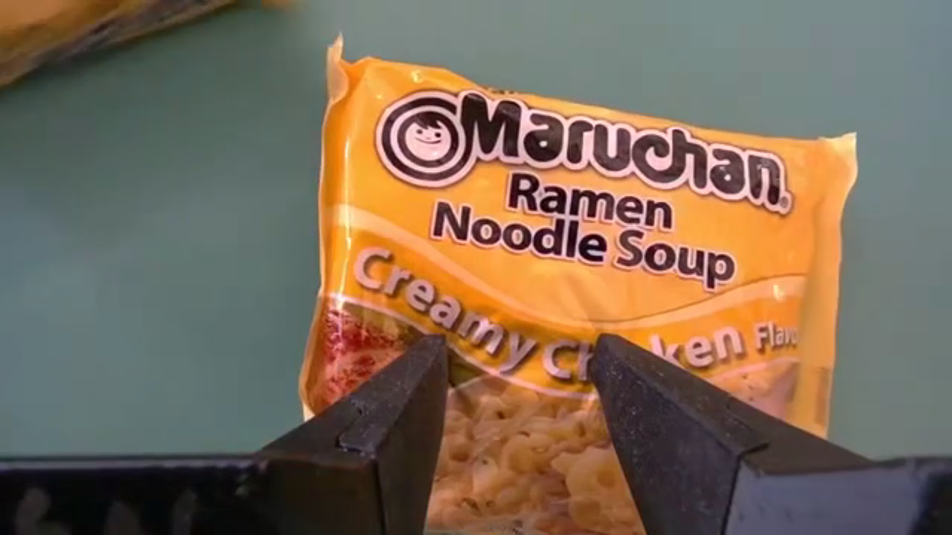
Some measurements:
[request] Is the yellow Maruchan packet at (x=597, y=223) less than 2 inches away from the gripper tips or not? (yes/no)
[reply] Yes
